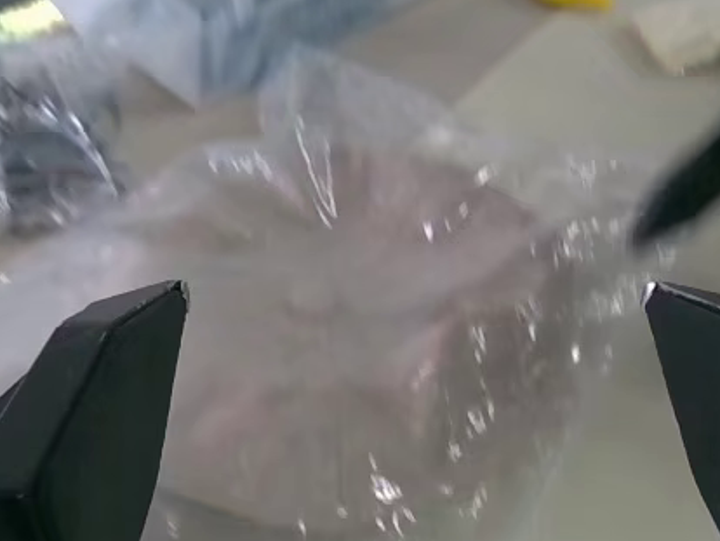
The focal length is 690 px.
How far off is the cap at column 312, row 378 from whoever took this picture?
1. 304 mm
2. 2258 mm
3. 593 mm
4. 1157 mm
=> 1
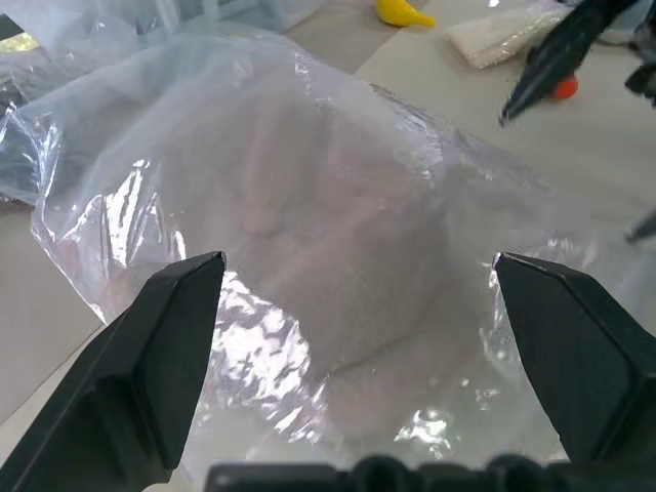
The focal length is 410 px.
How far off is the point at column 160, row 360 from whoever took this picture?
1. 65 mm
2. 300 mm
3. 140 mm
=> 1
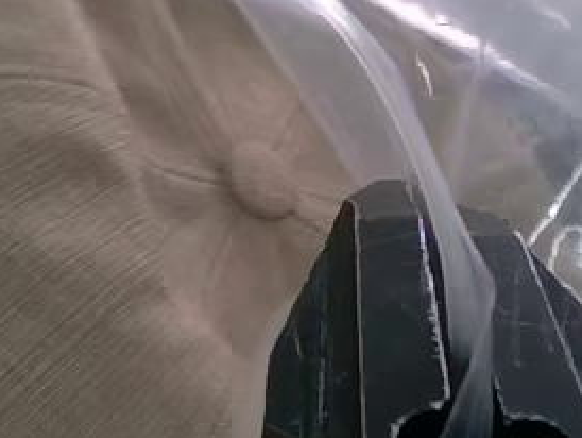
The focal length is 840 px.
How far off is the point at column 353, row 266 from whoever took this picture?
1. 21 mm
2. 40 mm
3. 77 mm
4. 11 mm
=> 3
